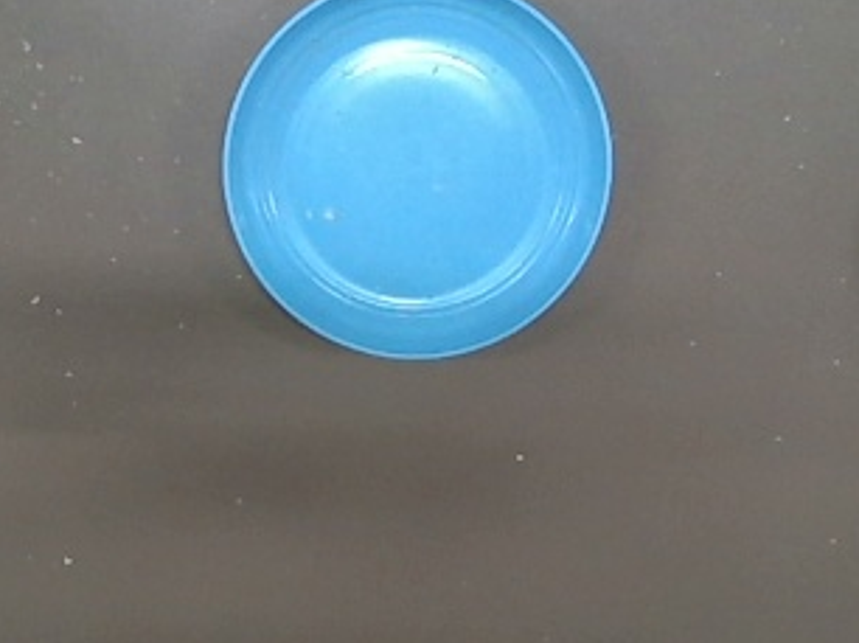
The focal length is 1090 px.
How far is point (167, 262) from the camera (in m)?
0.591
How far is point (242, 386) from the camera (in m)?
0.607
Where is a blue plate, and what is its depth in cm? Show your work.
Location: (416, 136)
Opposite edges: (225, 165), (610, 165)
Apparent size = 610 - 225 = 385 px
Actual size ≈ 19.8 cm
Depth = focal length · actual size / apparent size = 1090 · 19.8 / 385 = 56.1 cm
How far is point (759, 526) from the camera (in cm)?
62.8
